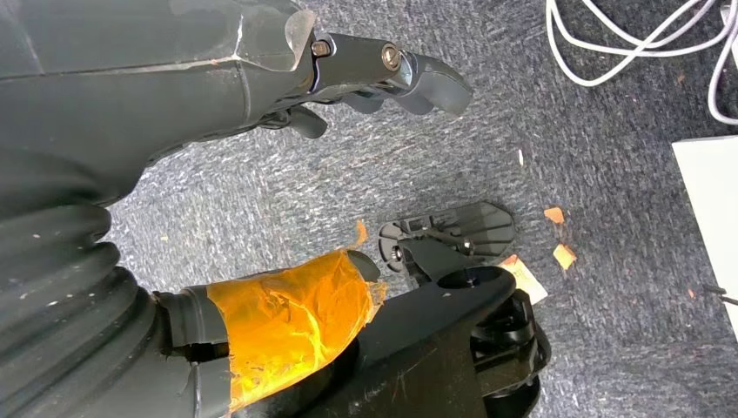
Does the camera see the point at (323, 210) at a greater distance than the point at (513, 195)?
Yes.
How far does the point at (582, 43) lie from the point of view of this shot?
463 millimetres.
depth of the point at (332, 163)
628 millimetres.
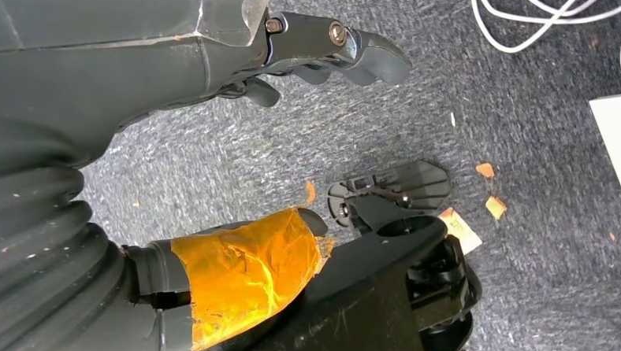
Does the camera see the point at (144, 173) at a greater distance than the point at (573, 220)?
Yes.
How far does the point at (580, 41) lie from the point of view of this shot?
429 millimetres.
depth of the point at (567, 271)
480 millimetres.
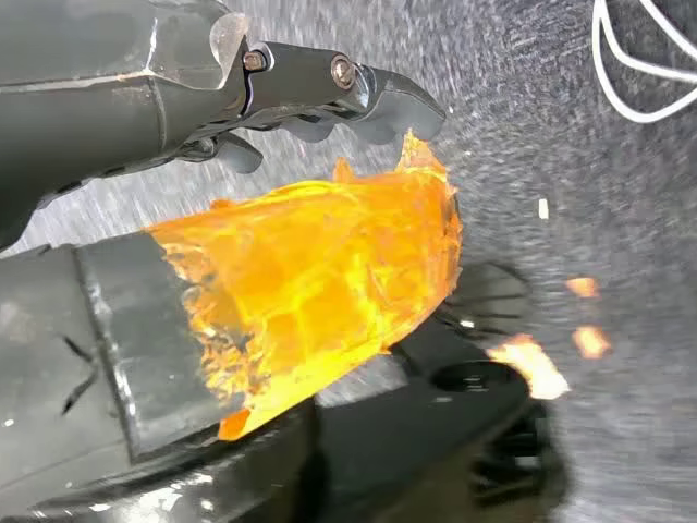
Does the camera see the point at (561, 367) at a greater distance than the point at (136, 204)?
No.
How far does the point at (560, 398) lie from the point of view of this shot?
535 millimetres.
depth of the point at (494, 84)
510 millimetres.
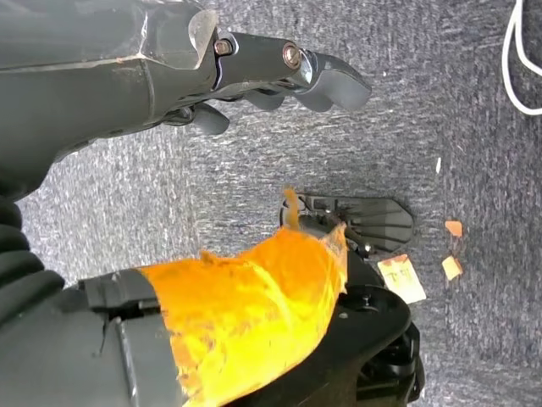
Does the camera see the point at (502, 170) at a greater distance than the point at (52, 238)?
No.
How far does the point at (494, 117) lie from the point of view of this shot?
465 millimetres.
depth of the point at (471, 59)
466 millimetres.
